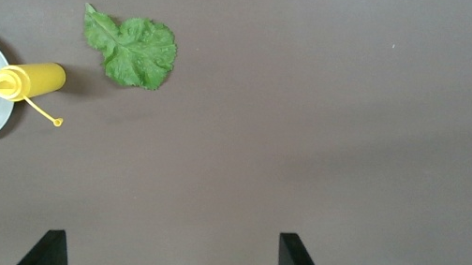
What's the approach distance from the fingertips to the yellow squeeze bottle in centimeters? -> Around 31.1 centimetres.
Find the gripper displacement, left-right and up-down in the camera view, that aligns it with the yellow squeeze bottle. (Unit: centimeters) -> 21.5 centimetres to the left, 6.0 centimetres up.
